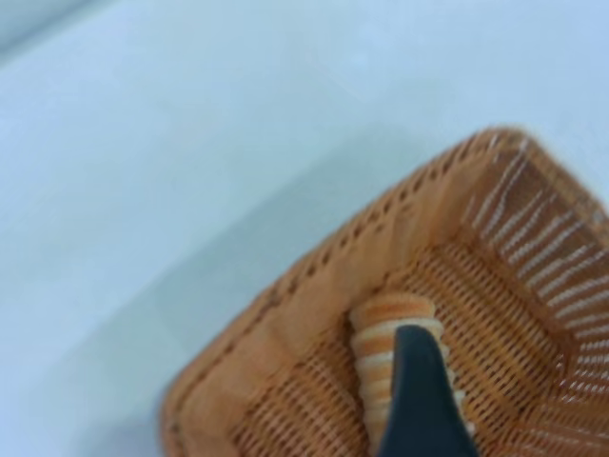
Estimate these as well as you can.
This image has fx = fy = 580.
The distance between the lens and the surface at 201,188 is 14.6 in.
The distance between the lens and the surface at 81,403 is 12.2 in.
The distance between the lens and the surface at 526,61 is 18.2 in.
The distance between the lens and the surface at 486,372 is 14.0 in.
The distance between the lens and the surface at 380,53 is 17.4 in.
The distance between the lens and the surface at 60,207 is 13.8 in.
